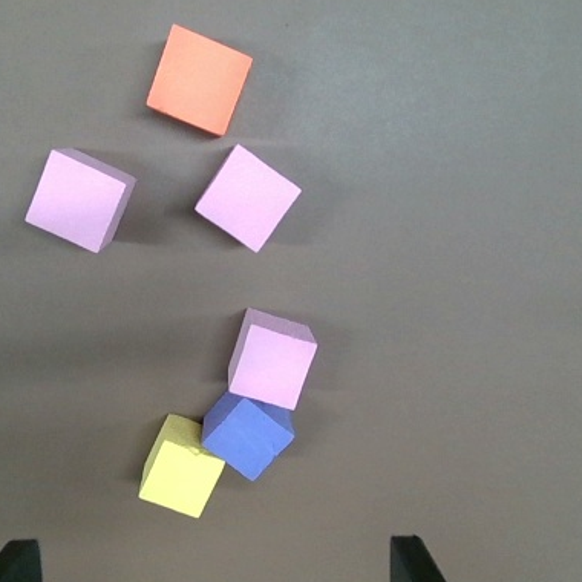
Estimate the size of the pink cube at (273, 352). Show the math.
Actual span ~ 7.5 cm
Opposite edges: (259, 399), (284, 319)
Span in the image = sqrt((284 - 259)**2 + (399 - 319)**2) = 84 px
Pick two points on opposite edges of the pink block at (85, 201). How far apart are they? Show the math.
Actual span ~ 6.4 cm
Opposite edges: (39, 181), (120, 217)
Span in the image = sqrt((120 - 39)**2 + (217 - 181)**2) = 89 px
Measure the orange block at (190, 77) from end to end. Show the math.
Actual span ~ 6.0 cm
Opposite edges: (159, 65), (238, 96)
Span in the image = sqrt((238 - 159)**2 + (96 - 65)**2) = 85 px
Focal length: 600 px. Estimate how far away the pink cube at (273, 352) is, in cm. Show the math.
Distance from the camera = focal length * actual span / span in the image = 600 * 7.5 / 84 = 53.6 cm
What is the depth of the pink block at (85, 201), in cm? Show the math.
Distance from the camera = focal length * actual span / span in the image = 600 * 6.4 / 89 = 43.1 cm
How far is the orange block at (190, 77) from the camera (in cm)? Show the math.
Distance from the camera = focal length * actual span / span in the image = 600 * 6.0 / 85 = 42.4 cm
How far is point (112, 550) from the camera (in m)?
0.609
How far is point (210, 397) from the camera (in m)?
0.565
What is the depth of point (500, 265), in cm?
54.1
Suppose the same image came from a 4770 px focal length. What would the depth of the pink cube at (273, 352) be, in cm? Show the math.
Distance from the camera = focal length * actual span / span in the image = 4770 * 7.5 / 84 = 425.9 cm
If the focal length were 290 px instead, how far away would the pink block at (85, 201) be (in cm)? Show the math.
Distance from the camera = focal length * actual span / span in the image = 290 * 6.4 / 89 = 20.9 cm
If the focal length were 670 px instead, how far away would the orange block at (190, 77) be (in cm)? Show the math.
Distance from the camera = focal length * actual span / span in the image = 670 * 6.0 / 85 = 47.3 cm
